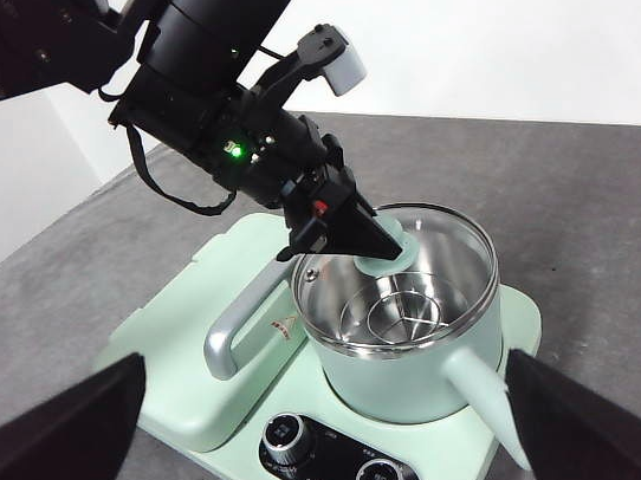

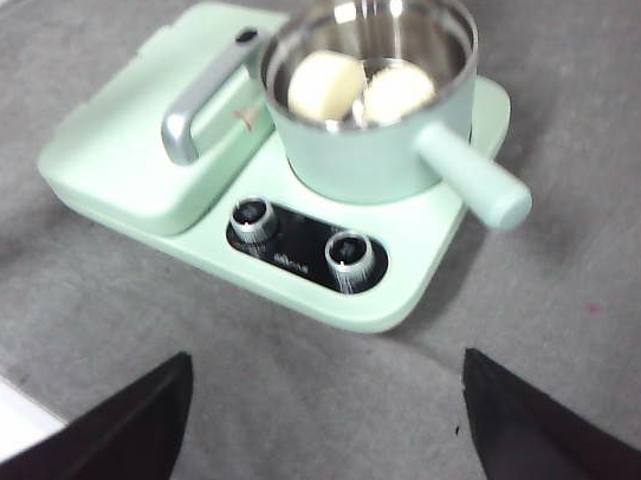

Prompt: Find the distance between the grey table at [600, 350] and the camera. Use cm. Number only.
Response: 36.7

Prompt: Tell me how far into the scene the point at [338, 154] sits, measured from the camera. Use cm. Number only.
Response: 36.7

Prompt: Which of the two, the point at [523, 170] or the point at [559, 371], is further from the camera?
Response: point at [523, 170]

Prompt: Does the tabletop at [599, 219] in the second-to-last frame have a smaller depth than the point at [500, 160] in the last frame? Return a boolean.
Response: false

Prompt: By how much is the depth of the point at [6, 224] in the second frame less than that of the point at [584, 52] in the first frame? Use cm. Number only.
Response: 13.6

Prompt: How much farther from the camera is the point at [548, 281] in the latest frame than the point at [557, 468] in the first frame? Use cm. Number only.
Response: 30.5

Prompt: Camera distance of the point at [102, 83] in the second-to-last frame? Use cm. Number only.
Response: 29.7

